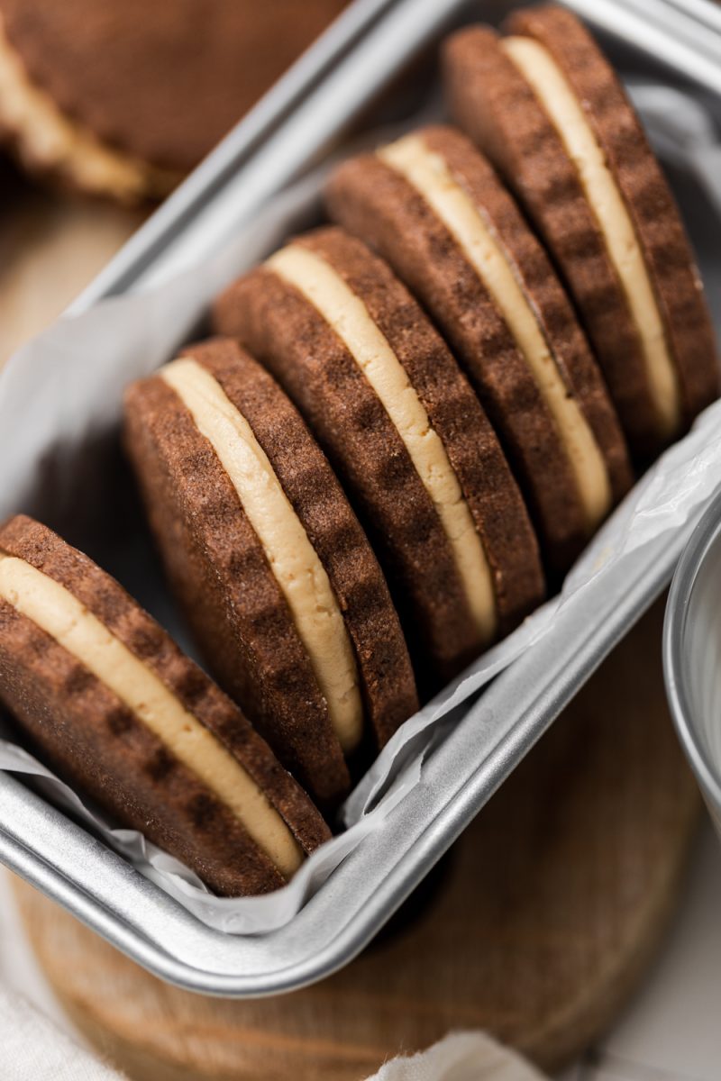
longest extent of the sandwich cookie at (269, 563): 0.061 m
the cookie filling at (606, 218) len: 0.058 m
